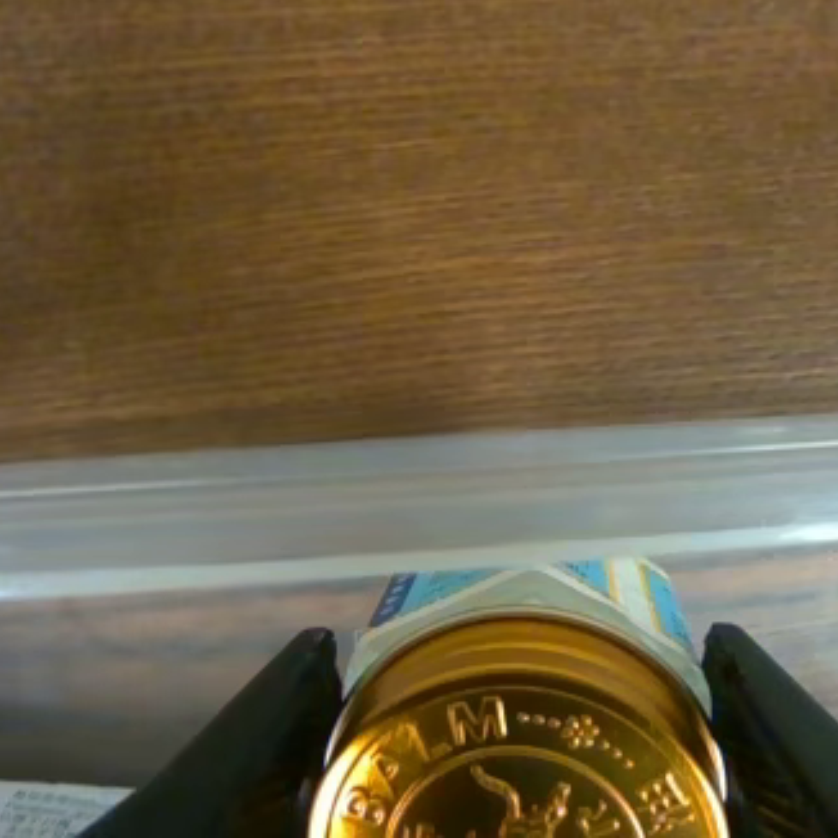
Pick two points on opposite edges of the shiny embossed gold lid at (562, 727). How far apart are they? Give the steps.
Physical size ≈ 3.3 cm
Edge pixels: (340, 727), (703, 727)
Size in the image = 703 - 340 = 363 px
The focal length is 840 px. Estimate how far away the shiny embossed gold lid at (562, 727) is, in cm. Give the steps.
Distance from the camera = focal length × physical size / size in the image = 840 × 3.3 / 363 = 7.6 cm
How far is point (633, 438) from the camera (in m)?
0.16
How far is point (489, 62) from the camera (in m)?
0.15
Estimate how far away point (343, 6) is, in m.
0.15
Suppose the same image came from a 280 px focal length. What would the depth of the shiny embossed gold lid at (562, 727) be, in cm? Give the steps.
Distance from the camera = focal length × physical size / size in the image = 280 × 3.3 / 363 = 2.5 cm
